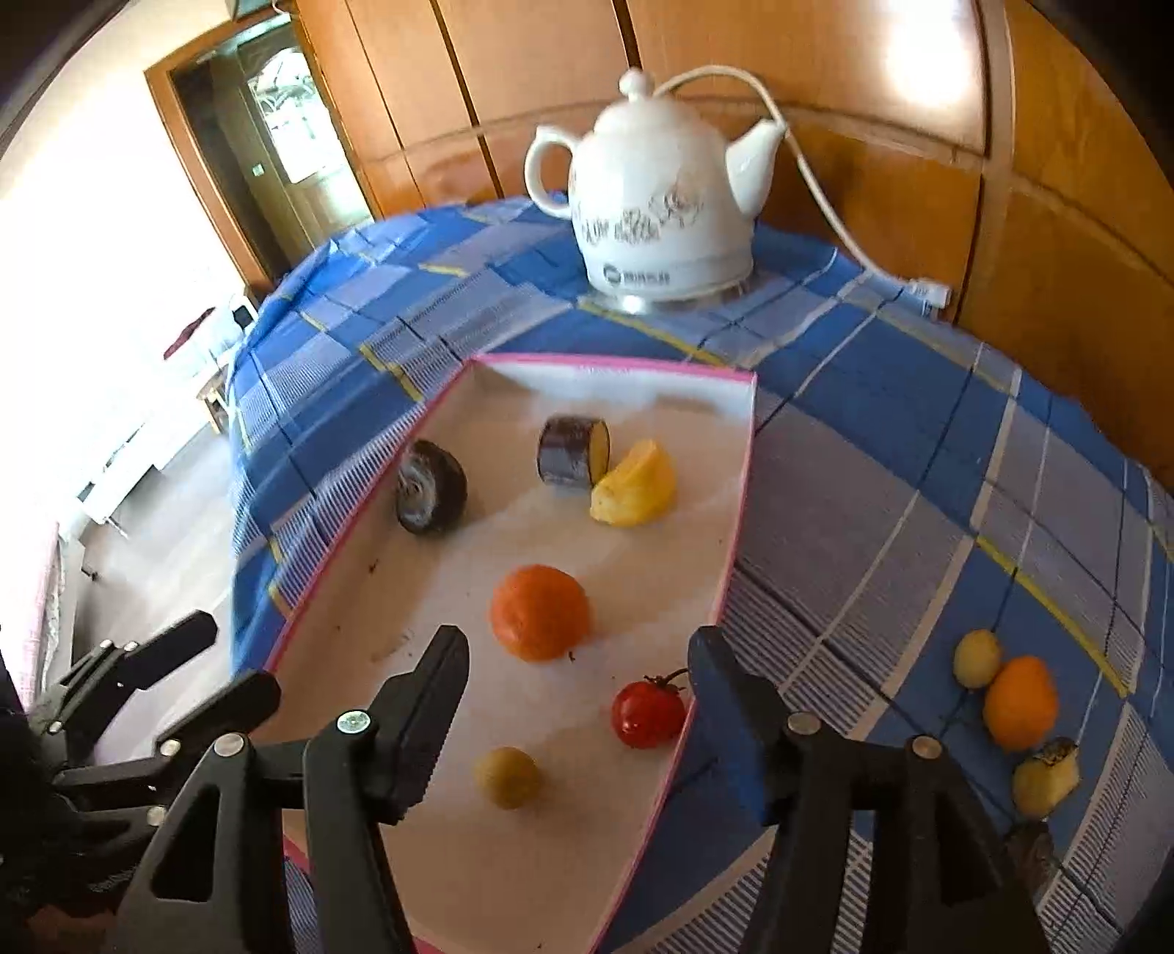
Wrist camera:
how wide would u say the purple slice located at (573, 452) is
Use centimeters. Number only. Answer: 3.6
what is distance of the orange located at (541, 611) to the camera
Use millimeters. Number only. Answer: 164
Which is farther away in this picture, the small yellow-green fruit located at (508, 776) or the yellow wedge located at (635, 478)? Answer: yellow wedge
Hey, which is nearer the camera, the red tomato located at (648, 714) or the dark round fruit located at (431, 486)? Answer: red tomato
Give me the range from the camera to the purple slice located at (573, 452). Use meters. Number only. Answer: 0.212
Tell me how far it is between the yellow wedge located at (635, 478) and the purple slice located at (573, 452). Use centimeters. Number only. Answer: 3.3
